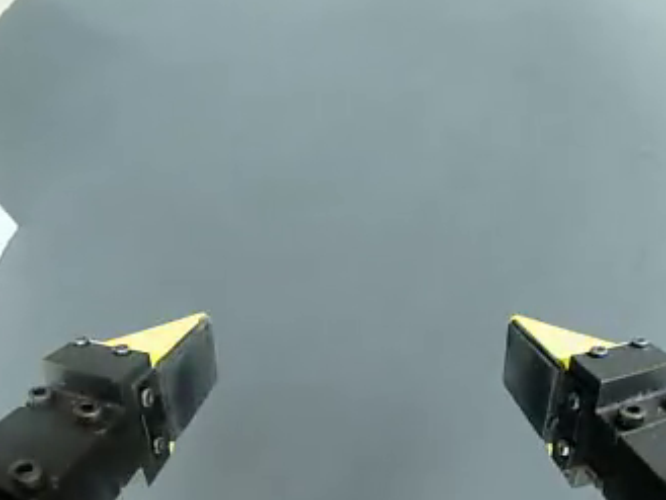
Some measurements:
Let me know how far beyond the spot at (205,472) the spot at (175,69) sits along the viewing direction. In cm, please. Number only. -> 10.0
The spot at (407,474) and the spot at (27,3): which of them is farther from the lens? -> spot at (27,3)
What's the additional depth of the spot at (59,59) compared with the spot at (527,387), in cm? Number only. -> 27.5
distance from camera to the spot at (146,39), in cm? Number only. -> 37.7
